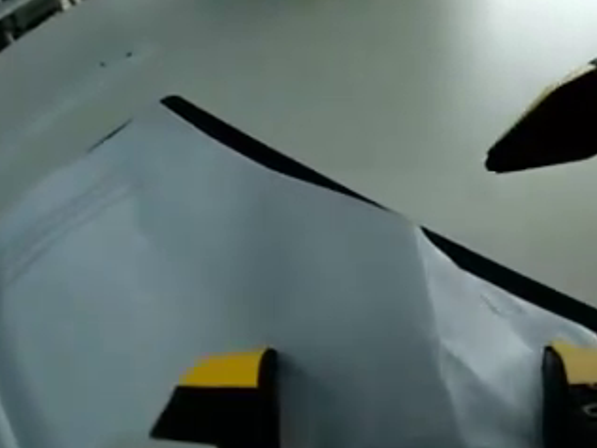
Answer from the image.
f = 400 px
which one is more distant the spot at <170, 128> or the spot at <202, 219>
the spot at <170, 128>
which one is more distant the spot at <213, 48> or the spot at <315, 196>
the spot at <213, 48>
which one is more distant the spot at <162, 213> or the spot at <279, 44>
the spot at <279, 44>
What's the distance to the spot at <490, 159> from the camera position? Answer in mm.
124 mm
